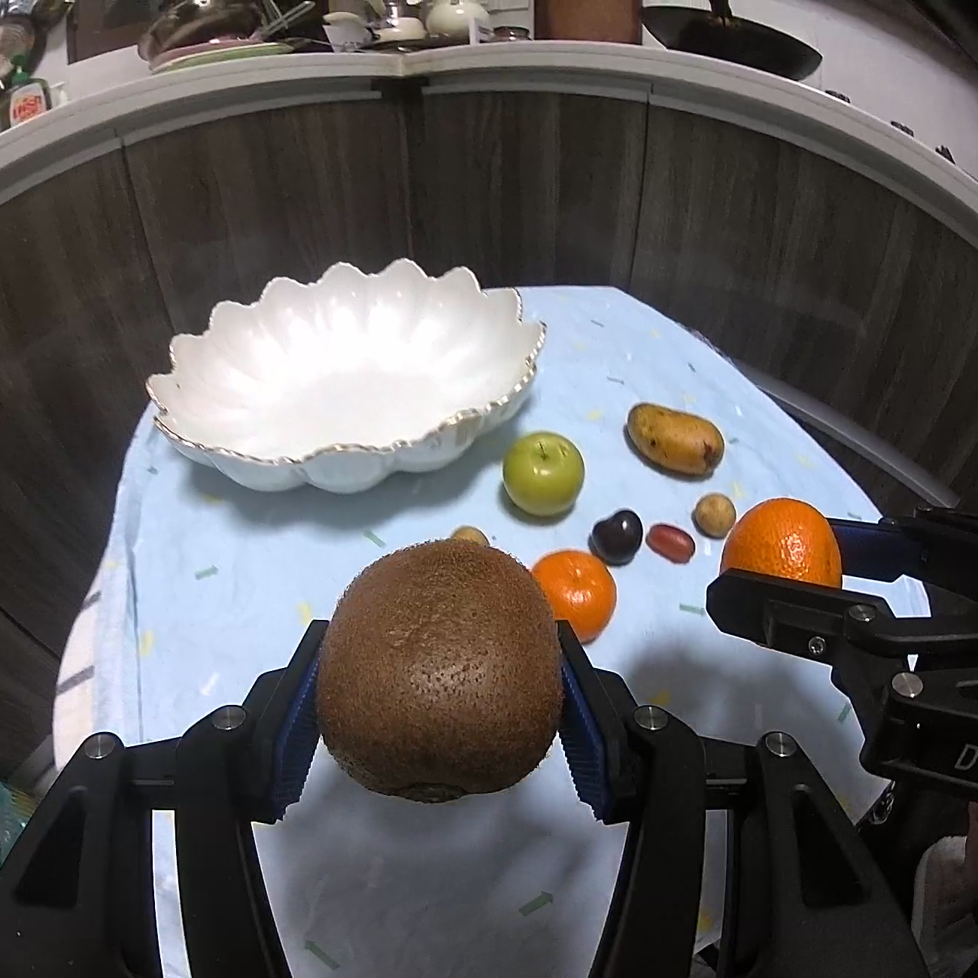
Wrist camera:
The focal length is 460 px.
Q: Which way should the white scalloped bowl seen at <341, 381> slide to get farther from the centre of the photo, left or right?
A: Left
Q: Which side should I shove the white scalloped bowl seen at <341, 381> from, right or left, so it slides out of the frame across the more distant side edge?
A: Left
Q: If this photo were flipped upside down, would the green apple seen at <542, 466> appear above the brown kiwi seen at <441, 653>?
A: No
